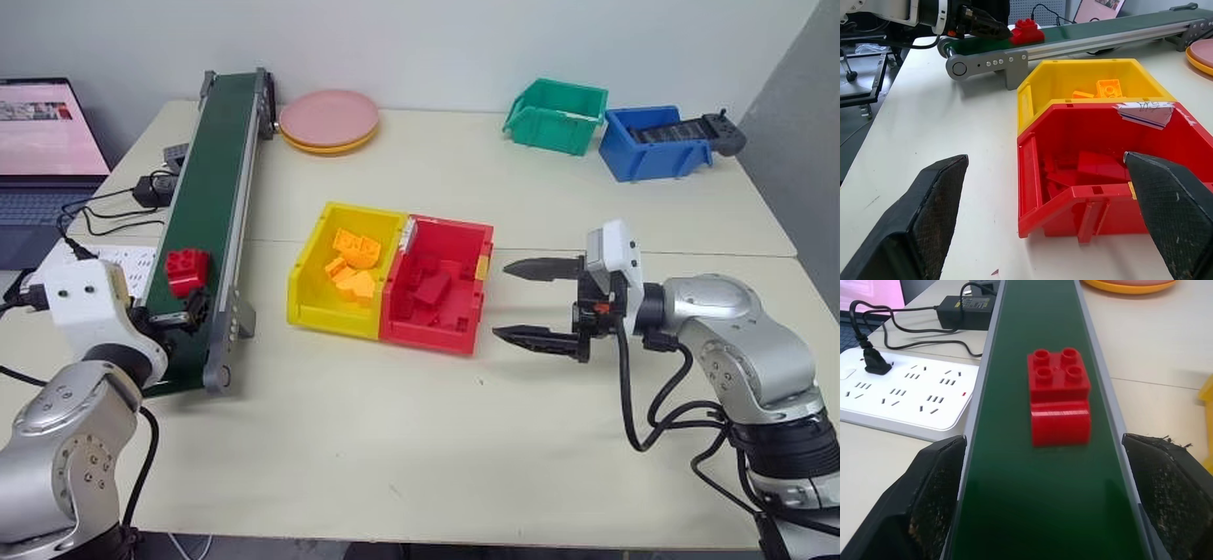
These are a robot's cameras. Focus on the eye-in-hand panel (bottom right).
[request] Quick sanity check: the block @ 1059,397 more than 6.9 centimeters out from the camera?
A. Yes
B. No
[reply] A. Yes
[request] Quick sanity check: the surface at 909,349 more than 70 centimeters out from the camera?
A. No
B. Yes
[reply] A. No
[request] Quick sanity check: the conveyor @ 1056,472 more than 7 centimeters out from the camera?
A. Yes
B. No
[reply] A. Yes
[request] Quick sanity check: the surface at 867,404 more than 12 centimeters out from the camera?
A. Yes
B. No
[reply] A. Yes
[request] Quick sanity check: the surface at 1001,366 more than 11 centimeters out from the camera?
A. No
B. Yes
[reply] B. Yes
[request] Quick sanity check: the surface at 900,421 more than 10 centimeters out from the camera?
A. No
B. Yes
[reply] B. Yes
